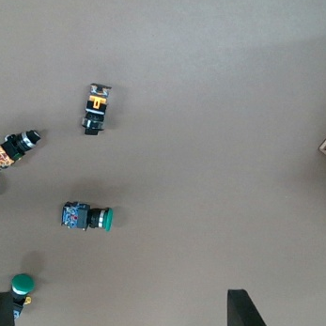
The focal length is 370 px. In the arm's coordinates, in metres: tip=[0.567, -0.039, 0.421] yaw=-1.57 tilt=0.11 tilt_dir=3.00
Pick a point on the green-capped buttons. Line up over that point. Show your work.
Green-capped buttons: at (87, 217)
Going straight down, the gripper lands at: (139, 142)
Error right in the image ≈ -0.083 m
Error up in the image ≈ -0.117 m
Image right, in the arm's axes = (cos(yaw), sin(yaw)) = (cos(-1.57), sin(-1.57)) = (0.001, -1.000)
Image up, in the arm's axes = (-sin(yaw), cos(yaw)) = (1.000, 0.001)
Move = error right * image right + error up * image up = -0.083 * (0.001, -1.000) + (-0.117) * (1.000, 0.001) = (-0.117, 0.083) m
Target = tip + move = (0.567, -0.039) + (-0.117, 0.083) = (0.450, 0.044) m
Length of the move = sqrt((-0.117)^2 + 0.083^2) = 0.143 m
Lined up already (within 0.02 m)? 0.143 >= 0.02, so no
